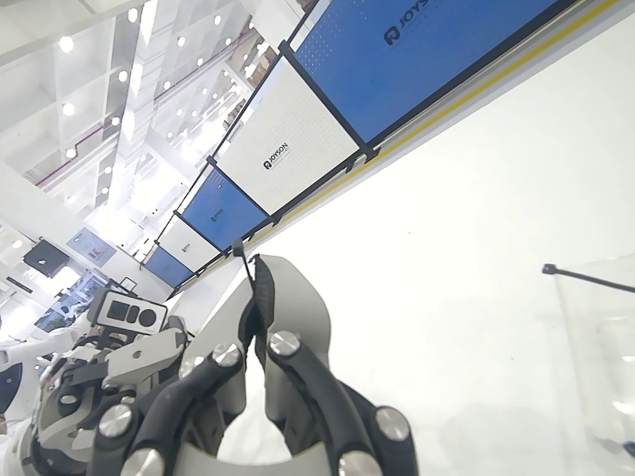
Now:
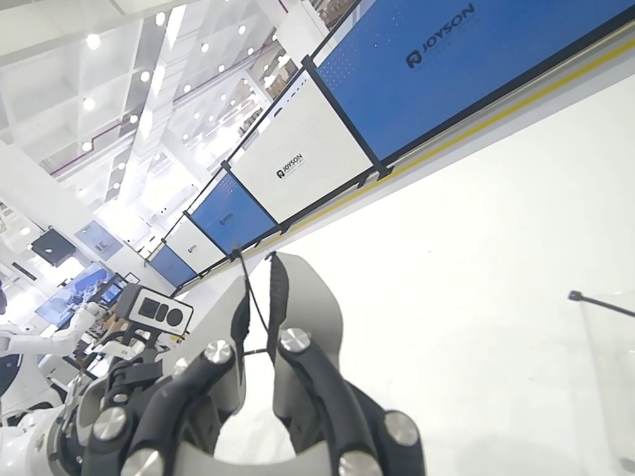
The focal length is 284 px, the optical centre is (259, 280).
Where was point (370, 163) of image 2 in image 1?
[356, 146]
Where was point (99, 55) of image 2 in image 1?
[73, 58]
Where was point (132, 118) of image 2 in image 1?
[114, 120]
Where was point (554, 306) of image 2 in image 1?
[532, 280]
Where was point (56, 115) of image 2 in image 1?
[36, 124]
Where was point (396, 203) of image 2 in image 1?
[376, 185]
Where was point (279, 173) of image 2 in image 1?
[266, 164]
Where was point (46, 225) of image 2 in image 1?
[36, 236]
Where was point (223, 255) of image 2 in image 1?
[217, 251]
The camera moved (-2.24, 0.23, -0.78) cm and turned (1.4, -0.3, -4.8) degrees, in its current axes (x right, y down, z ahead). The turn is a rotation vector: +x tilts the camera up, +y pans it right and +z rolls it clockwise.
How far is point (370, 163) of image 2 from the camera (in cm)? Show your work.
Match in image 1: (356, 146)
Lens distortion: small
Corrected for the turn = (356, 146) rotated by (-1.4, 0.3, 4.8) degrees = (367, 163)
Shift in x = 367 - 370 = -3 px, too small to triangulate
Estimated depth ≈ 240.3 cm
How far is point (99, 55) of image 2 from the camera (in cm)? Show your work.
Match in image 1: (73, 58)
Lens distortion: small
Corrected for the turn = (73, 58) rotated by (-1.4, 0.3, 4.8) degrees = (97, 55)
Shift in x = 97 - 99 = -2 px, too small to triangulate
Estimated depth ≈ 584.4 cm
